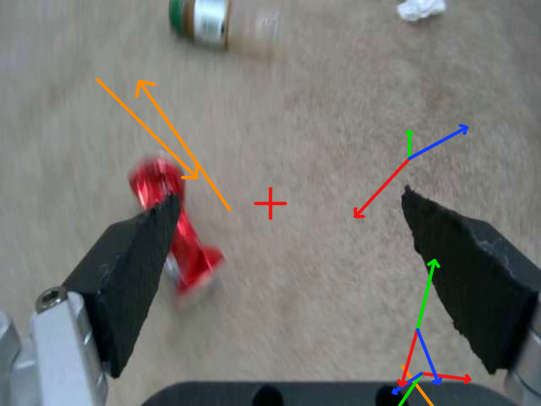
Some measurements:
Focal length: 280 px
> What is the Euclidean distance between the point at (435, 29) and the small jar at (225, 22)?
44.8 centimeters.
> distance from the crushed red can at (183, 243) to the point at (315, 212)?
16.5 centimeters.
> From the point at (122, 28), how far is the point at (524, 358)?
53.0 centimeters.
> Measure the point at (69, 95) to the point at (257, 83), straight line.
25.8 centimeters.
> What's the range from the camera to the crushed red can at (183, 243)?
25.2 centimeters.
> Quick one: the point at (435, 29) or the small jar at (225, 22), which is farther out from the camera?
The point at (435, 29).
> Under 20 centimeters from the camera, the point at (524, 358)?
Yes.
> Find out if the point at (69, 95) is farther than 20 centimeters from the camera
Yes.
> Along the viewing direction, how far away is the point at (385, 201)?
36.7 centimeters.
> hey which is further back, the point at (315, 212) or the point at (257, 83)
The point at (257, 83).
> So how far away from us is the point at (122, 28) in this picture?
43.3 centimeters.
